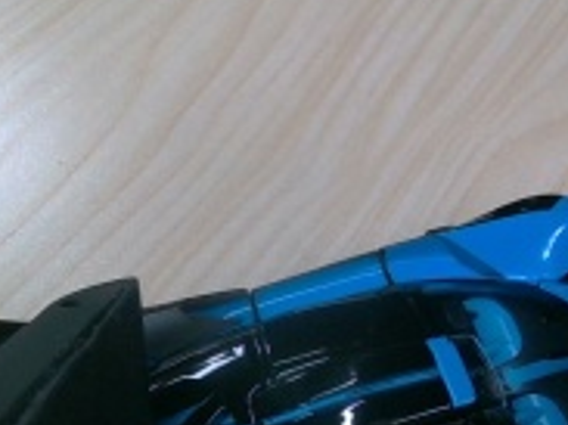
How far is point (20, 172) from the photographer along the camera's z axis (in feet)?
0.575

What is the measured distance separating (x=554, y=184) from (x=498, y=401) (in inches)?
3.12

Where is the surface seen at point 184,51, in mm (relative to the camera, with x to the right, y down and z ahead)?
(-28, -46, 200)

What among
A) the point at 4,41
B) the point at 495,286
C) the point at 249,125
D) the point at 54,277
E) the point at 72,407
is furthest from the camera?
the point at 4,41

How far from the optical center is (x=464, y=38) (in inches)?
7.70

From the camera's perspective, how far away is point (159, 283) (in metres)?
0.150

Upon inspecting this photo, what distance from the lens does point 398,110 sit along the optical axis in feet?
0.587

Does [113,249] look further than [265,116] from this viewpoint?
No

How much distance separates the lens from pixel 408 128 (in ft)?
0.573

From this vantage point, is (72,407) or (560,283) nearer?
(72,407)

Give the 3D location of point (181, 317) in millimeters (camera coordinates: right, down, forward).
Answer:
(-15, 16, 100)

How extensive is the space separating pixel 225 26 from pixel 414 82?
0.196ft

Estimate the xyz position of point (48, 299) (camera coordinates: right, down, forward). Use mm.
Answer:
(-51, 19, 150)

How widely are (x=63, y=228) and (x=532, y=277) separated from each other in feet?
0.350

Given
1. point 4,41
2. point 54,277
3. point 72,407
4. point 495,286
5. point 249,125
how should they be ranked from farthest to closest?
point 4,41
point 249,125
point 54,277
point 495,286
point 72,407

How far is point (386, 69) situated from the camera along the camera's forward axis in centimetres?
18.9

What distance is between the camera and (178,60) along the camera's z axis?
19.8 cm

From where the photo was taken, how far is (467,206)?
0.516 ft

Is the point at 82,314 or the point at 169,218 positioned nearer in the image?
the point at 82,314

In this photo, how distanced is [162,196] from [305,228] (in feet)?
0.118

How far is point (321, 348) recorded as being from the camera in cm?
9.1

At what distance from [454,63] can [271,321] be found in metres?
0.120

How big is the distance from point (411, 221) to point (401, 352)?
0.223 feet
